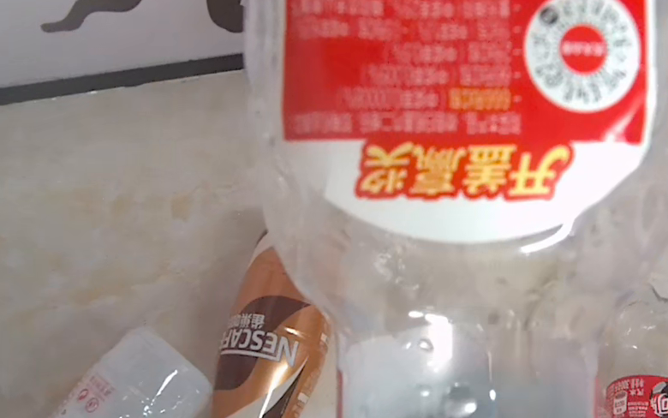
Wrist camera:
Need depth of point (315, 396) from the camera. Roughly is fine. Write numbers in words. Thirty-six centimetres
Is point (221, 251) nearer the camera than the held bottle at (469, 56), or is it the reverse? The held bottle at (469, 56)
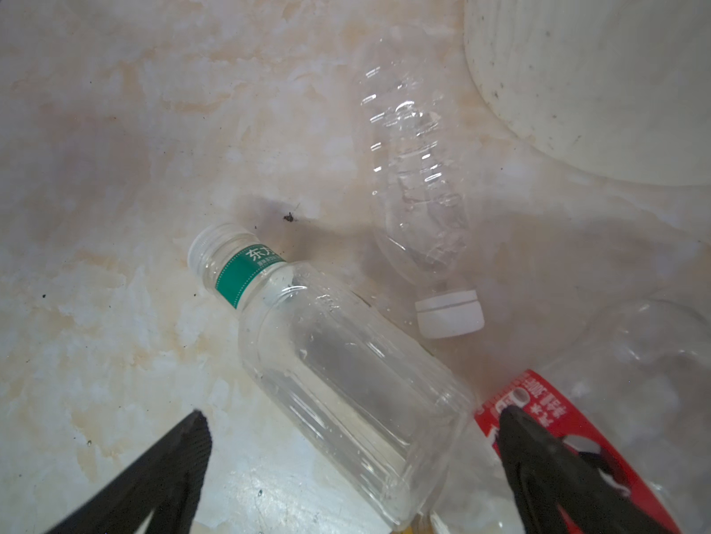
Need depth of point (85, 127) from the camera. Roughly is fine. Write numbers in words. Twenty-nine centimetres
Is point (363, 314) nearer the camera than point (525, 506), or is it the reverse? Point (525, 506)
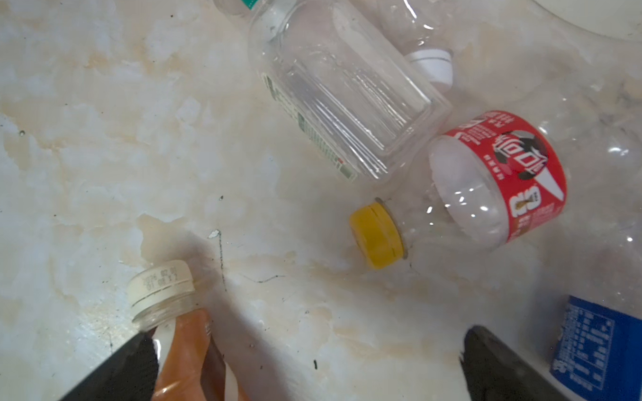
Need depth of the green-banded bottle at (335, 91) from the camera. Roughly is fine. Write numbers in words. Fifteen centimetres
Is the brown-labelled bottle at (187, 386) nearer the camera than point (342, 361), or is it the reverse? The brown-labelled bottle at (187, 386)
